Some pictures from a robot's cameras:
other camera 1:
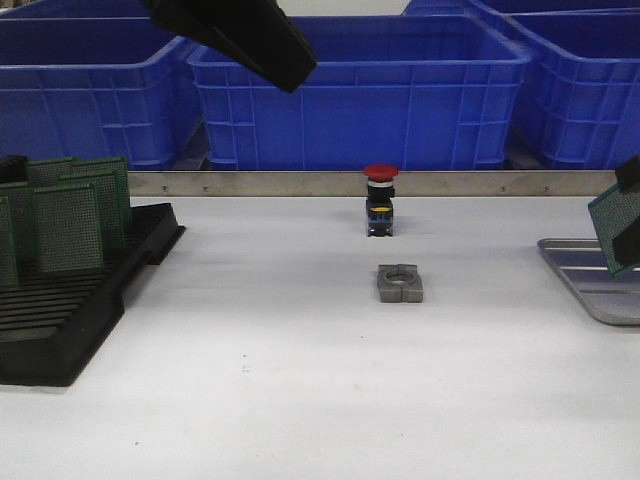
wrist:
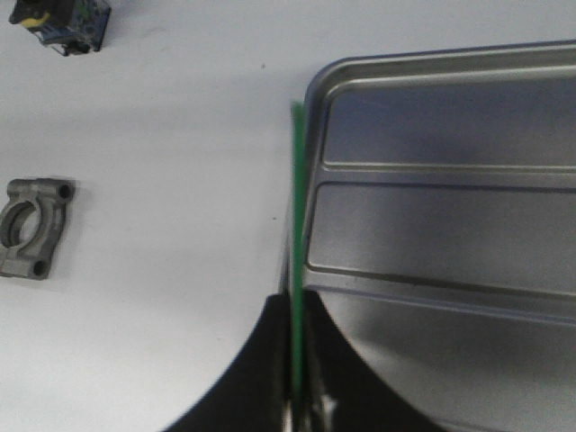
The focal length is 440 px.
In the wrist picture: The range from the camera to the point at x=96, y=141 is 0.250 m.
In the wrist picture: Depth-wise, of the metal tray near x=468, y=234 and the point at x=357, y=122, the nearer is the metal tray near x=468, y=234.
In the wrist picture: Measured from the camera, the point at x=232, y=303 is 0.192 m away.
